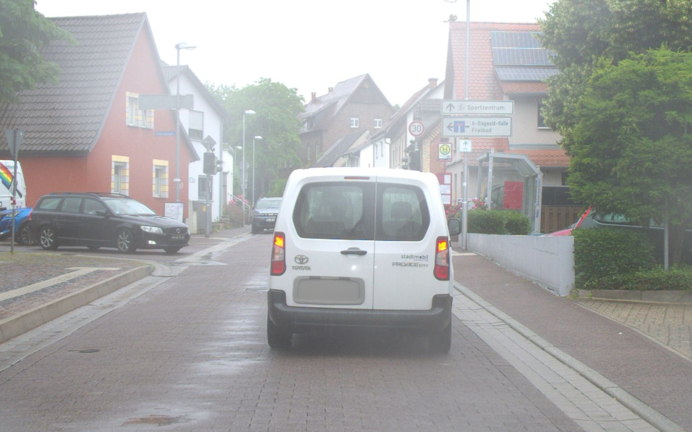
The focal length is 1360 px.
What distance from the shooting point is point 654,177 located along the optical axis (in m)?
19.5

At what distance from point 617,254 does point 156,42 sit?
3226 cm

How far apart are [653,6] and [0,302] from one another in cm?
2238

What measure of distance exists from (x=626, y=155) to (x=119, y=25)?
106ft

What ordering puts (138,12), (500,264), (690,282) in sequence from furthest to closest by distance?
(138,12) > (500,264) > (690,282)

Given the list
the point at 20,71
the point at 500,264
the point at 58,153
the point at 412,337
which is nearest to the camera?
the point at 412,337

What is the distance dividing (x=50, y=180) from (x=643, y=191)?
1201 inches

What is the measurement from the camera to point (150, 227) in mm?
33341

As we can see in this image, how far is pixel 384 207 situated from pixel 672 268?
898 cm

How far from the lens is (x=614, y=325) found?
15852 mm

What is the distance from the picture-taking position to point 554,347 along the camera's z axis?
1402 cm

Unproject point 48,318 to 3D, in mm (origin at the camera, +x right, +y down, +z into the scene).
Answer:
(-3451, 1181, 15720)

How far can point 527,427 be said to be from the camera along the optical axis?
360 inches

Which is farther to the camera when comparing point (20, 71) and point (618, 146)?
point (20, 71)

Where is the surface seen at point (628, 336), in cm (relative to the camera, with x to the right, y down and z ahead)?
(309, 131, 1486)

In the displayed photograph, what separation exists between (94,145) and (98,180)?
1.17 meters

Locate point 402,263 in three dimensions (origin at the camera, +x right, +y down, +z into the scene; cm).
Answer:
(52, 43, 1229)

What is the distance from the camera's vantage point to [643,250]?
64.4 ft

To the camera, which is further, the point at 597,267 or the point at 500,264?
the point at 500,264

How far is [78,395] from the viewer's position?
420 inches

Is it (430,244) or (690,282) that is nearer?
(430,244)

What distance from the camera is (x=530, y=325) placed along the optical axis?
53.3ft

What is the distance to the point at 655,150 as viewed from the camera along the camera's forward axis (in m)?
19.3
